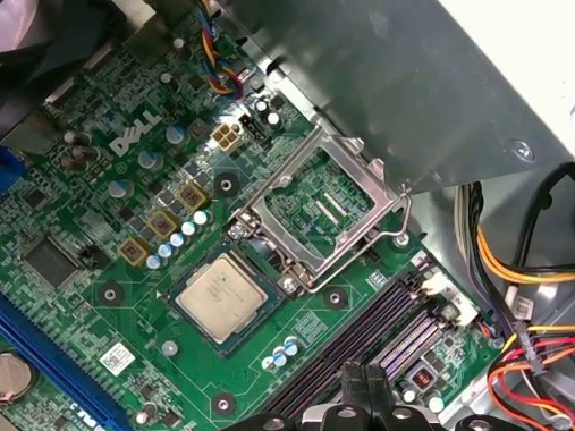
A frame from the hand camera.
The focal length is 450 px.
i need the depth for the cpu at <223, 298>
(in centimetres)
20.8 centimetres

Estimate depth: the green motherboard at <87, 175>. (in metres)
0.206 metres

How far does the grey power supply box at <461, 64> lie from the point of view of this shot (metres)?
0.087 metres

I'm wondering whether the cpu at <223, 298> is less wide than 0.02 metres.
no

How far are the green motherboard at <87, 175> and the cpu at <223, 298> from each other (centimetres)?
8.5 centimetres

